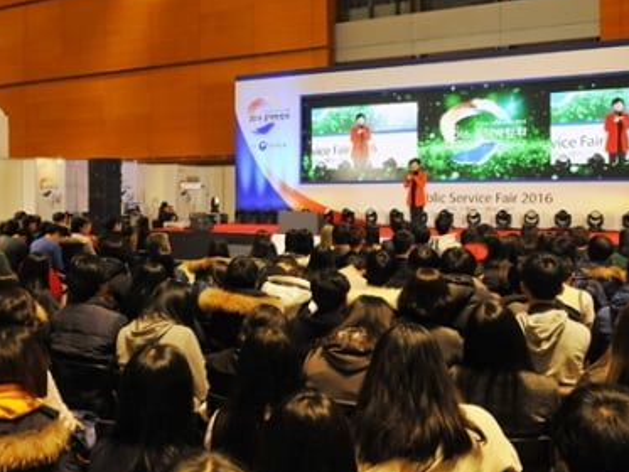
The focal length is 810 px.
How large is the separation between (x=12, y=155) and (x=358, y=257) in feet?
52.3

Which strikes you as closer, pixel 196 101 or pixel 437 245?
pixel 437 245

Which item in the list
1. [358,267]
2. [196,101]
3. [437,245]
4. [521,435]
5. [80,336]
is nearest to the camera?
[521,435]

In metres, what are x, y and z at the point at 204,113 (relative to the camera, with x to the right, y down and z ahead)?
(-2.31, -2.58, 17.08)

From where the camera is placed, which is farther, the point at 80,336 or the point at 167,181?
the point at 167,181

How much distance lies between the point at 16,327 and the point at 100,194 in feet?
49.4

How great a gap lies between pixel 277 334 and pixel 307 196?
13.1 m

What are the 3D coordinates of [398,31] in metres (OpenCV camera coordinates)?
(1.56, -3.82, 15.46)

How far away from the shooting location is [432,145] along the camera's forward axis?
1427 cm

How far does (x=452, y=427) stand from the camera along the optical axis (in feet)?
6.82

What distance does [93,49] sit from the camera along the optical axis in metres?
18.2

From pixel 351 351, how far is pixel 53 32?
58.4 ft

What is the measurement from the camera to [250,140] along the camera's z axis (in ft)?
52.9

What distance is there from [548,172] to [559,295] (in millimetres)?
9573

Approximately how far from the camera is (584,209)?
13.1 meters

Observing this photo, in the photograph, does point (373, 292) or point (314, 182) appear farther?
point (314, 182)

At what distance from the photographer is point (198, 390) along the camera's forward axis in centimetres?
328

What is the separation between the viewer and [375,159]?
14801 millimetres

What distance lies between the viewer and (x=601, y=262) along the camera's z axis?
5.81 meters

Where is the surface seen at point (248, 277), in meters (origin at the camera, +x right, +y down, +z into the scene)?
(-0.34, 0.21, 4.16)

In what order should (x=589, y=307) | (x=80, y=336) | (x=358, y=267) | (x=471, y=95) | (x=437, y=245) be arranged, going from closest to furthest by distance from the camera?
(x=80, y=336)
(x=589, y=307)
(x=358, y=267)
(x=437, y=245)
(x=471, y=95)

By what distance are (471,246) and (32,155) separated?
14413mm

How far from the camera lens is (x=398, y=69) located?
47.5 ft
